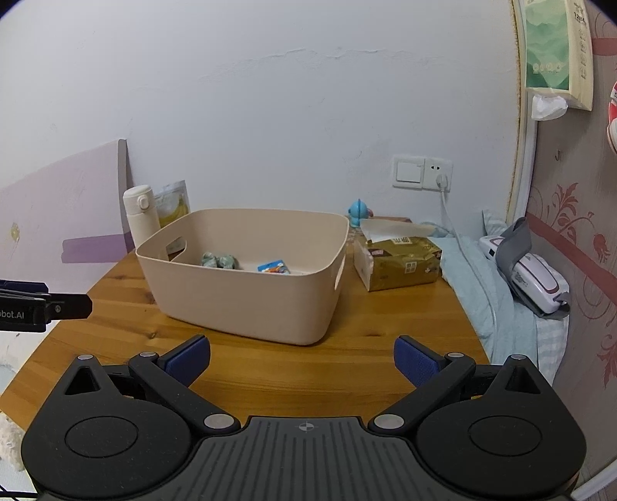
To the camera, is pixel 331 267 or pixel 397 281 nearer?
pixel 331 267

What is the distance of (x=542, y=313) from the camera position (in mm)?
436

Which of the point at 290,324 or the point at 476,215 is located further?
the point at 476,215

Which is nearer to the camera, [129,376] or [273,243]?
[129,376]

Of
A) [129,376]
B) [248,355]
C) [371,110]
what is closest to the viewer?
[129,376]

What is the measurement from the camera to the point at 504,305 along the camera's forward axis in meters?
0.45

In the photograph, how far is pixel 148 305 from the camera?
1.473 ft

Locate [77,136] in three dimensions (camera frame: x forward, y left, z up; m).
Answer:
(0.672, 0.780, 0.463)

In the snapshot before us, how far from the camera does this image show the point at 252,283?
0.30m

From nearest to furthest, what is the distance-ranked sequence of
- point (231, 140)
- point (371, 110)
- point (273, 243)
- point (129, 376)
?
point (129, 376)
point (273, 243)
point (371, 110)
point (231, 140)

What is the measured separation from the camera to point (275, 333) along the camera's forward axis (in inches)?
13.60

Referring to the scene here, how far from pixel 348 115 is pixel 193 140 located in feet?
1.38

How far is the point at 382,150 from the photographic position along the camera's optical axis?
679 mm

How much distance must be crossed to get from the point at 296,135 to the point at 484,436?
74.1cm

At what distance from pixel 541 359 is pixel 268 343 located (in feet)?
1.75

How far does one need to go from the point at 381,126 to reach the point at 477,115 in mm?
284

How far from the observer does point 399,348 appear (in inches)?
4.87

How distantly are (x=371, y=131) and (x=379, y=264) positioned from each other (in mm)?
412

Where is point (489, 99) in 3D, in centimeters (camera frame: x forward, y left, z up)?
(56.1, -50.1, 46.8)

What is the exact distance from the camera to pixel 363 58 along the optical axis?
559 millimetres

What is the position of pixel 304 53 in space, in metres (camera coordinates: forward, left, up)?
(0.563, 0.003, 0.538)

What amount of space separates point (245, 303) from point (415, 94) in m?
0.65

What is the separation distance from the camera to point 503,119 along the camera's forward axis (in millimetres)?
582
